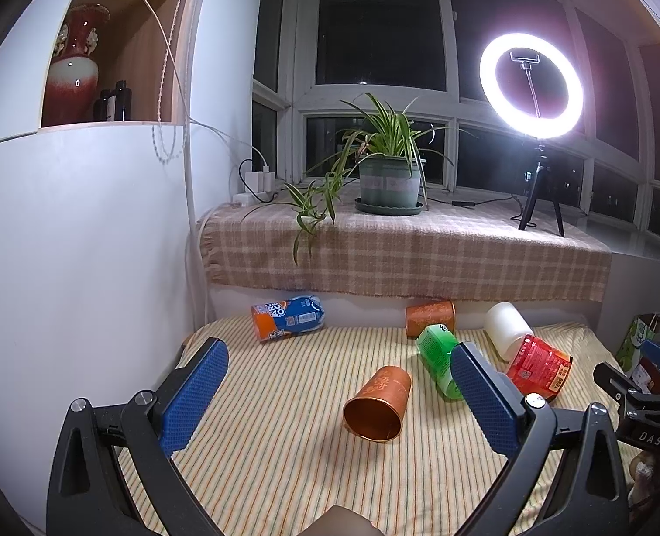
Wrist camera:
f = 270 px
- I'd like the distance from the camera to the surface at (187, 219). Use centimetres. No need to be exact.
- 47 centimetres
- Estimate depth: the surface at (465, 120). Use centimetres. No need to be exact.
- 94 centimetres
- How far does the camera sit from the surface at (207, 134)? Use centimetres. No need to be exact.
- 48 centimetres
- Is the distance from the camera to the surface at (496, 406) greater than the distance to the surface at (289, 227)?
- no
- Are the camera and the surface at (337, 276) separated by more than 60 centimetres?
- no
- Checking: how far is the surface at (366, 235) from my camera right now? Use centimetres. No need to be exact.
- 44 centimetres
